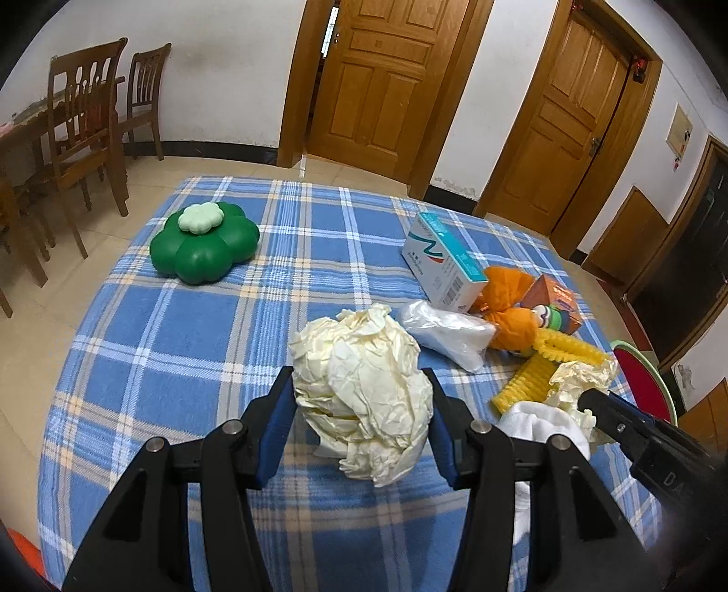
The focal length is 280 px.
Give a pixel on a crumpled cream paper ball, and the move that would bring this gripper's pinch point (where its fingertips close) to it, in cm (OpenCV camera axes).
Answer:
(364,387), offset (0.1, -0.8, -4.8)

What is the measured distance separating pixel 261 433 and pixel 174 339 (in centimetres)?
12.8

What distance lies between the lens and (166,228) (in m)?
0.18

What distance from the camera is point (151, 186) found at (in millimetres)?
1263

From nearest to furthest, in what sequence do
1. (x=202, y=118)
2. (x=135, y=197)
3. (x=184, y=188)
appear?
(x=184, y=188) < (x=135, y=197) < (x=202, y=118)

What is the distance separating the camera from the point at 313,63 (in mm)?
1232

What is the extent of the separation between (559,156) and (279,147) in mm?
2018

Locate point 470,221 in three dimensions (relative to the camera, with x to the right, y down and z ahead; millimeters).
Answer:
(158, -116, 372)

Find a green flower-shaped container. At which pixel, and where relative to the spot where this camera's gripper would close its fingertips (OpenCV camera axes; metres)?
(202,247), offset (-0.117, -0.074, 0.050)

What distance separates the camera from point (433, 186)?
163.9cm

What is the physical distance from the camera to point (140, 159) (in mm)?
1505

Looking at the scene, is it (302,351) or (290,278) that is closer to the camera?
(302,351)

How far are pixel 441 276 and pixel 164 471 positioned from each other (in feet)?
0.69

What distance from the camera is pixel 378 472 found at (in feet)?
0.26

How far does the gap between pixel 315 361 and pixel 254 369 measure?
0.295ft

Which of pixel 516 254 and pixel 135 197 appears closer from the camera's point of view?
pixel 516 254

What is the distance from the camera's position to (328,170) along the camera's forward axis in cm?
173.4

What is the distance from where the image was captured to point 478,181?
1567 millimetres

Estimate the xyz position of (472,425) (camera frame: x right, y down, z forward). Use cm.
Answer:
(3.4, 3.8, 7.5)

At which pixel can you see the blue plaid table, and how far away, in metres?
(182, 355), 0.149 metres
